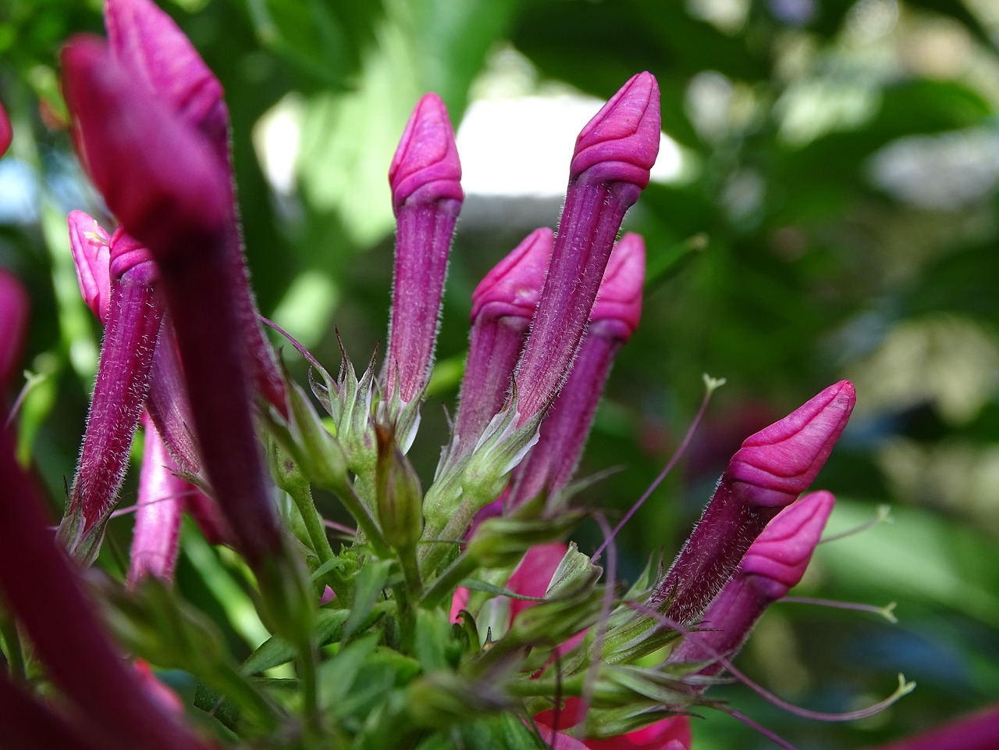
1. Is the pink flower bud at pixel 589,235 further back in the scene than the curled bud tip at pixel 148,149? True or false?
True.
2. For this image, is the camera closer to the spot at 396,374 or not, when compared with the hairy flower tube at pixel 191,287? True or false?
False.
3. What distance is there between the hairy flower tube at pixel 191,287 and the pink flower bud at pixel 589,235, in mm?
The vector from the hairy flower tube at pixel 191,287 to the pink flower bud at pixel 589,235 has a length of 28 millimeters.
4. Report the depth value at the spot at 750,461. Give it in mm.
The spot at 750,461 has a depth from the camera of 80 millimeters.
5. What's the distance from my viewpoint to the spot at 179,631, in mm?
The spot at 179,631 has a depth from the camera of 66 millimeters.
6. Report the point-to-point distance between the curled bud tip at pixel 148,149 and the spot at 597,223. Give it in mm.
The curled bud tip at pixel 148,149 and the spot at 597,223 sit about 32 millimeters from each other.
